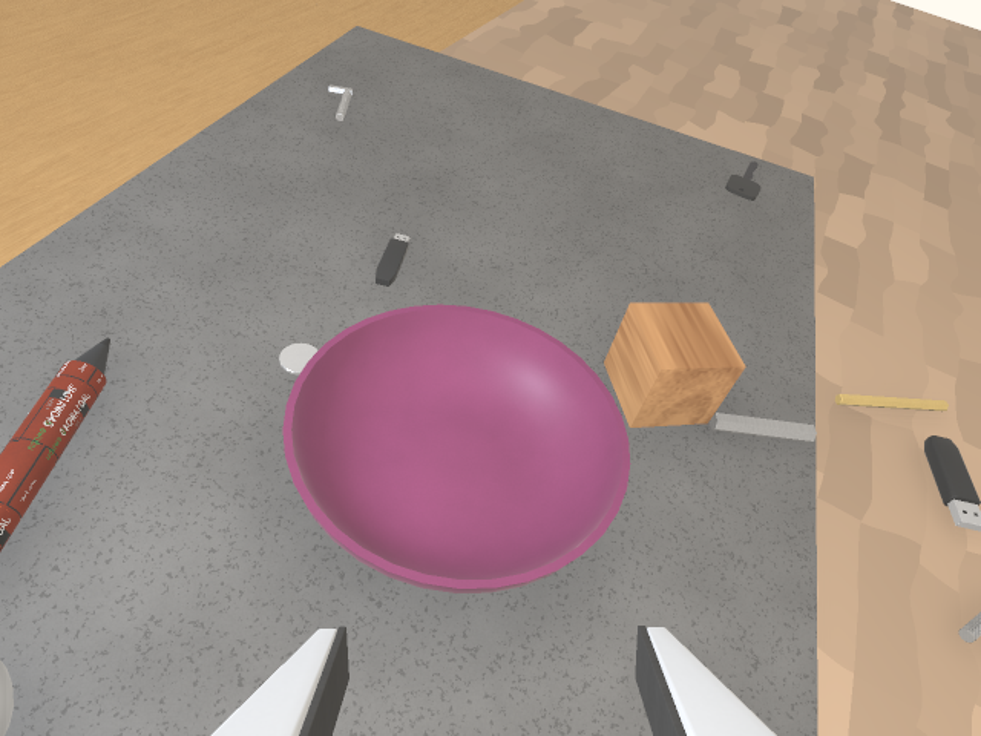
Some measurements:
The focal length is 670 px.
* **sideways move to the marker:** left 16.1 cm
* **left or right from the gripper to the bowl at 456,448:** left
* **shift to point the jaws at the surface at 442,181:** left 3.1 cm; up 9.6 cm
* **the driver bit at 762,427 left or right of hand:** right
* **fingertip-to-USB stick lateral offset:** right 21.8 cm
